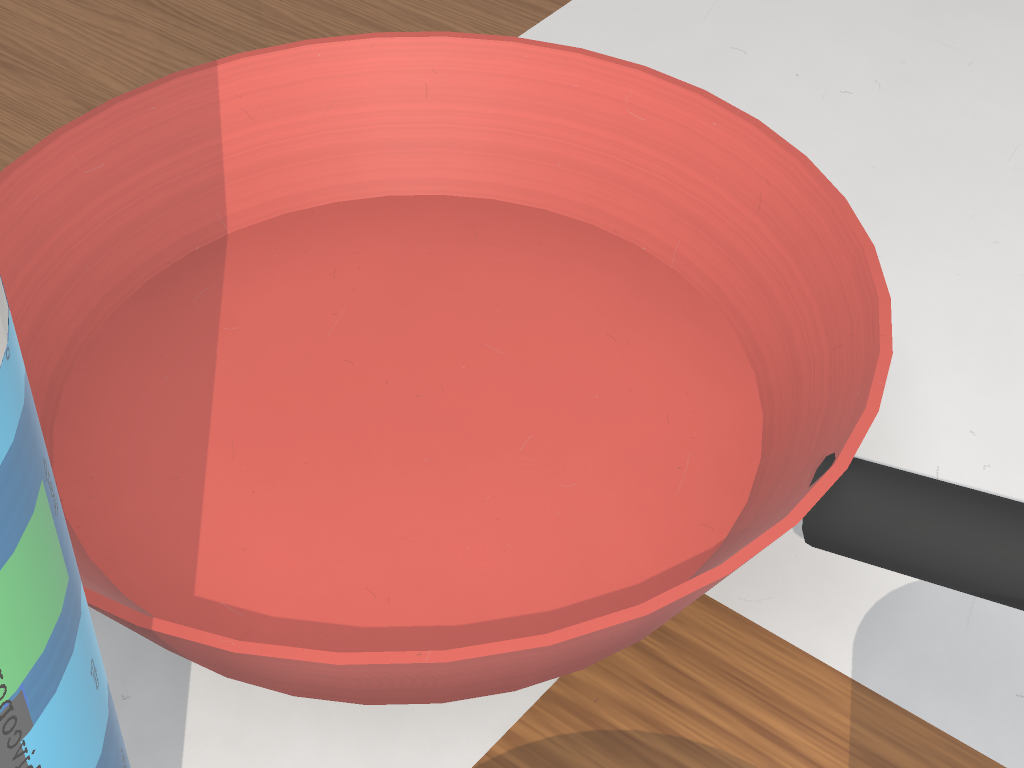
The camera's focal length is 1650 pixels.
### What's the z-distance of the surface at column 842, row 211 from the camera? [mm]
Around 432mm.

### distance camera the surface at column 996, row 579
[mm]
Around 341mm.

### What's the depth to the pan located at column 452, row 363? [mm]
Around 449mm.

### How far would I have to move to get from the pan located at column 452, row 363 to the surface at column 495, row 548 in a straight line? [mm]
Around 68mm.

### depth from camera for the surface at column 251, row 235
[mm]
Around 492mm.

### is the camera less than 300mm away from the surface at column 191, row 432
No.

### Estimate depth: the surface at column 495, row 548. [mm]
Around 400mm.

### distance camera the surface at column 87, row 373
[mm]
Around 446mm.

